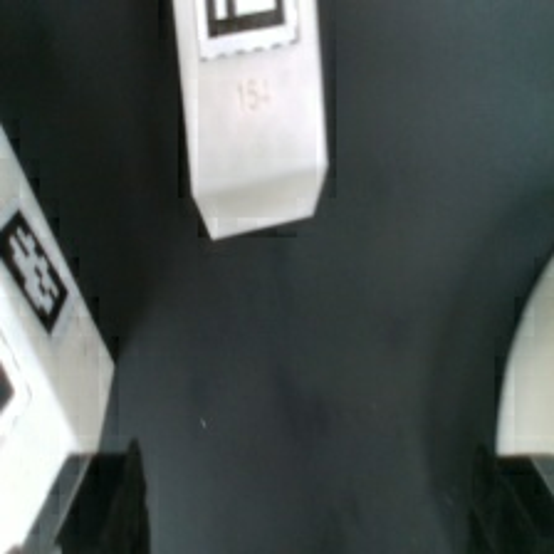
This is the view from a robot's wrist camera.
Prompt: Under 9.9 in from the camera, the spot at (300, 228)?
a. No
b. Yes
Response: b

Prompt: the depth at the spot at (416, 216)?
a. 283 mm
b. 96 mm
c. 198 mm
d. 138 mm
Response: d

